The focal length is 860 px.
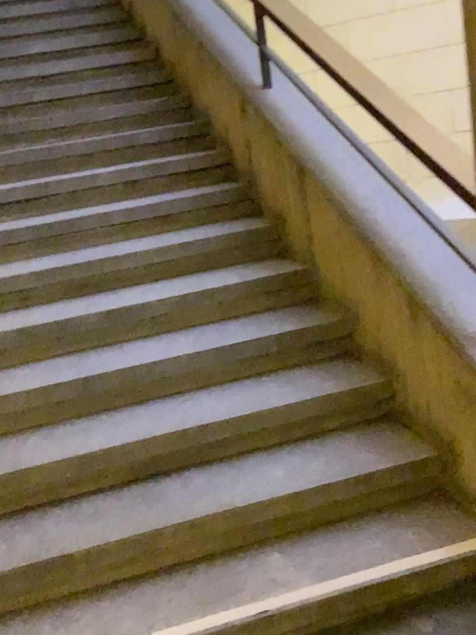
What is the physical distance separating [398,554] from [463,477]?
34 centimetres

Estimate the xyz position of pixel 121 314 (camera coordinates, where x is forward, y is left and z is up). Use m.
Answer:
(3.46, 0.47, 0.01)

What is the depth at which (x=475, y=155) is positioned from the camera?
1917 millimetres

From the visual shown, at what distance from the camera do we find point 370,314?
3.11m

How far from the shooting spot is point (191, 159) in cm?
443

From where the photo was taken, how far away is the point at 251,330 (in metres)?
3.36

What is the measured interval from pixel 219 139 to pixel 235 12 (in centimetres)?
62

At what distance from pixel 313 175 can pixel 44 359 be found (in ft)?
4.18

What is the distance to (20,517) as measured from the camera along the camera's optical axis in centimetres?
272

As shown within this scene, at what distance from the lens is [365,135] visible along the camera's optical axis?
2988 mm

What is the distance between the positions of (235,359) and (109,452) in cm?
68

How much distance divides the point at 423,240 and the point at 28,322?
1548 mm

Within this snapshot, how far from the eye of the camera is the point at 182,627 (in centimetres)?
227

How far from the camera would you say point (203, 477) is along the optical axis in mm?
2822

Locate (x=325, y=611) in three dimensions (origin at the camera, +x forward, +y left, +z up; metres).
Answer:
(2.37, -0.24, -0.80)

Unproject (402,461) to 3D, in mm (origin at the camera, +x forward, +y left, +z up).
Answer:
(2791, -525, -457)

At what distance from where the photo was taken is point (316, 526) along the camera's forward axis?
2.68 m
